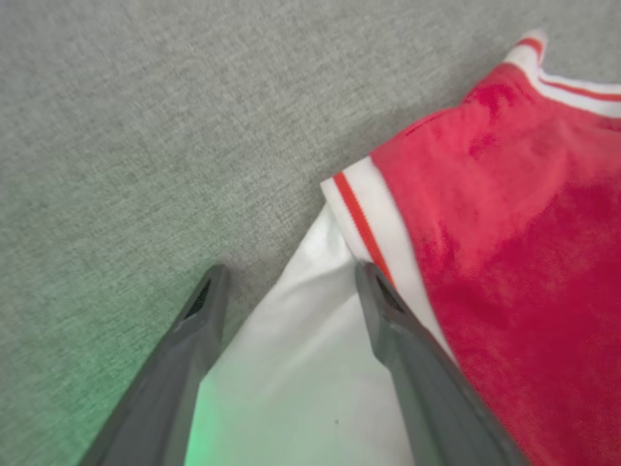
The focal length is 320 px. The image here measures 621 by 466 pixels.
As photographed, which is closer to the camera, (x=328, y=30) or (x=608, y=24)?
(x=328, y=30)

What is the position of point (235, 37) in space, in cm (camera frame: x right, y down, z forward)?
(-2.6, -6.8, 10.7)

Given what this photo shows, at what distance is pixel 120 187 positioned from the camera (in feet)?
0.328

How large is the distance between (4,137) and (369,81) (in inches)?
4.87

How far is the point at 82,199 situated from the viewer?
0.098 m

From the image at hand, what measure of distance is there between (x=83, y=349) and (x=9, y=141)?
70 millimetres

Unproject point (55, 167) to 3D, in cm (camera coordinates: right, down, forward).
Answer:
(-8.1, -2.1, 9.5)

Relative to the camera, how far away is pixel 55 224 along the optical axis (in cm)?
9.6

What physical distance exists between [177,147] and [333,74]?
0.203 feet

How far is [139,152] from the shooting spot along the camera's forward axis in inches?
3.98

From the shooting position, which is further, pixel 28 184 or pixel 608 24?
pixel 608 24

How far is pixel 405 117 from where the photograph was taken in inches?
4.88

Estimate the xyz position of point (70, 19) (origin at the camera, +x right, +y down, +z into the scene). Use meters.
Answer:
(-0.078, -0.069, 0.095)

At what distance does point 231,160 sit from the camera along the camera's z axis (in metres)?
0.108

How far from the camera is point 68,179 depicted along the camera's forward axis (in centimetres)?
9.6

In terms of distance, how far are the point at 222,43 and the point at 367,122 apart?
0.058 m

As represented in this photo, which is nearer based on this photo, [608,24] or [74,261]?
[74,261]

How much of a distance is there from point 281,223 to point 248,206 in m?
0.013

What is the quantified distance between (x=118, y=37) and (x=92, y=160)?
4.1cm

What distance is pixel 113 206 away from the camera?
100 mm

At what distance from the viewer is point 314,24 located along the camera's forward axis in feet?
0.375
